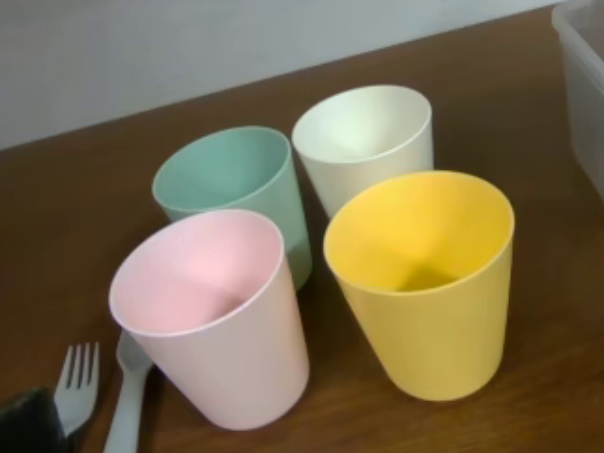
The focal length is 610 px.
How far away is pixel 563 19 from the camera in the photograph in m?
0.333

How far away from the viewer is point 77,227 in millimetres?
497

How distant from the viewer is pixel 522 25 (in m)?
0.560

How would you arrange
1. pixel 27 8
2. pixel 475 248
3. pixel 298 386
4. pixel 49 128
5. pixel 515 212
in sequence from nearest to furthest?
pixel 475 248 < pixel 298 386 < pixel 515 212 < pixel 27 8 < pixel 49 128

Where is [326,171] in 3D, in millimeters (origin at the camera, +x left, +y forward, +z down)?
(-13, 314, -29)

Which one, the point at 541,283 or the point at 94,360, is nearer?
the point at 541,283

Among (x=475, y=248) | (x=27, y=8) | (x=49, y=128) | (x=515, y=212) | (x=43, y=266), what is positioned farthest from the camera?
(x=49, y=128)

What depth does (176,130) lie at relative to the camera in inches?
23.11

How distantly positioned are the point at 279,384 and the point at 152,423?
7.9 cm

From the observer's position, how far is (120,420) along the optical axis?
32.0 centimetres

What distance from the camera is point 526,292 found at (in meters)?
0.312

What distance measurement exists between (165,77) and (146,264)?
0.382 meters

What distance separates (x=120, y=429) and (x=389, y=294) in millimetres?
170

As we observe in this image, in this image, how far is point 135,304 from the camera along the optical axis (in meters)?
0.278

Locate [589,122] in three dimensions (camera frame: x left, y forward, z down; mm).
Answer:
(-162, 325, -58)

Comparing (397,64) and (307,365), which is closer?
(307,365)

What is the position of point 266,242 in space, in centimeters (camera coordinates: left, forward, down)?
(1.6, 28.5, 0.7)

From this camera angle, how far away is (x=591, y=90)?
300mm

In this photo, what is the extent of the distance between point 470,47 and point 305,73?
0.163m

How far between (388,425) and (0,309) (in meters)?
0.293

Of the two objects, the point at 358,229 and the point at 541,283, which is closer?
the point at 358,229

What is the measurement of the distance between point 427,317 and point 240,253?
107mm

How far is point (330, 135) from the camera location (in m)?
0.358
